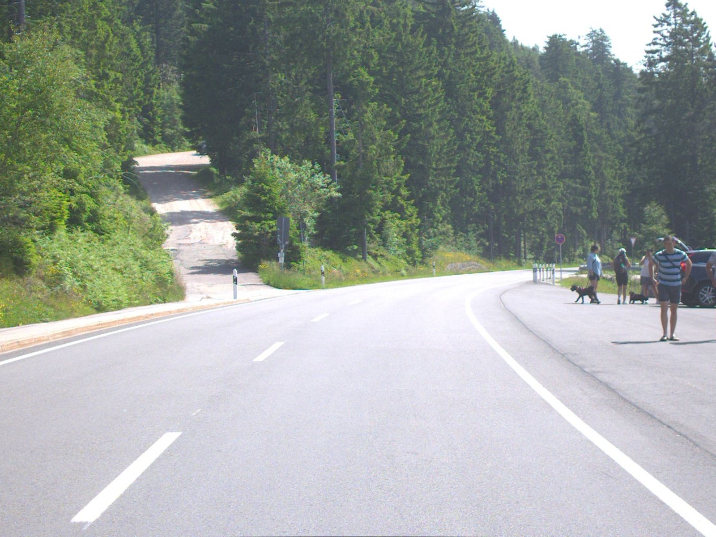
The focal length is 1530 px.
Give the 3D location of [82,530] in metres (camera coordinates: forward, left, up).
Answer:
(8.22, 1.48, -1.40)

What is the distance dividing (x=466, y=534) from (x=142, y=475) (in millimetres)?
2820

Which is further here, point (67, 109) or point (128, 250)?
point (128, 250)

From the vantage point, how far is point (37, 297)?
113ft

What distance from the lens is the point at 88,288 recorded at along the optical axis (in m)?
40.2

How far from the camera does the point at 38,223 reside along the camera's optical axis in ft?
127

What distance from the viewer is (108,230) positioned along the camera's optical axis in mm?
50724

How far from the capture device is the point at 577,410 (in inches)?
571

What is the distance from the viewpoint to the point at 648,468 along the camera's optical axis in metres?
10.7

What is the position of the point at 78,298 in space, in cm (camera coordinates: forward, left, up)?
(3929, 717, -76)

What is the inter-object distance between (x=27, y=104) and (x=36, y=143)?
2875 mm

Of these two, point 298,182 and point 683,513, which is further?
point 298,182

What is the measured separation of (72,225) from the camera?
4609cm

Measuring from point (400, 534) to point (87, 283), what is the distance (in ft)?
109

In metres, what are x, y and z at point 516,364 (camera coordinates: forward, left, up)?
(20.13, -2.07, -1.25)

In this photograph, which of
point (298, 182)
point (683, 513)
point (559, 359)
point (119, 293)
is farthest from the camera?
point (298, 182)

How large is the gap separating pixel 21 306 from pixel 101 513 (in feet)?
81.1

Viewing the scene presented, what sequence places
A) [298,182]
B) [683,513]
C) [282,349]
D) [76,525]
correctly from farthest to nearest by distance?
[298,182] → [282,349] → [683,513] → [76,525]

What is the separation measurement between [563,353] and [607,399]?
6457 mm

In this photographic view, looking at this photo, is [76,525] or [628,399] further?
[628,399]

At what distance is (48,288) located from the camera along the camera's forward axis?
38959mm

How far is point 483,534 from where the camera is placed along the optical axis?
26.8 feet

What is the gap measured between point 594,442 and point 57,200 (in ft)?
116
